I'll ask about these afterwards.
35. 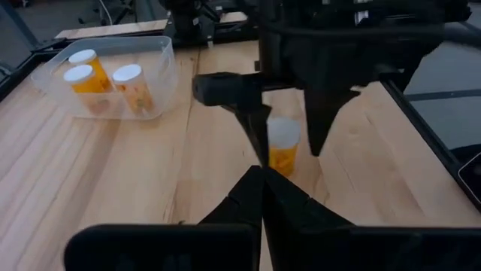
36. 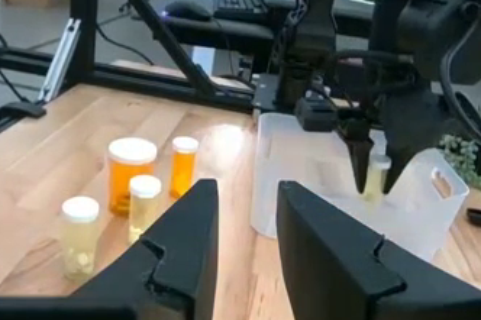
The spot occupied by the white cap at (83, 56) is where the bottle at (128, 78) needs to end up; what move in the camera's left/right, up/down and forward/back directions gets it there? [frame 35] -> 0.114 m to the left / 0.055 m up / 0.065 m forward
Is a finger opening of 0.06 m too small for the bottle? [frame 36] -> No
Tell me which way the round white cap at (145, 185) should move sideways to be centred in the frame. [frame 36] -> Right
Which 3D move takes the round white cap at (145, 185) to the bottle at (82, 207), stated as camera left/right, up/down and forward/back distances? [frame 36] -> 0.041 m to the left / 0.009 m down / 0.046 m back
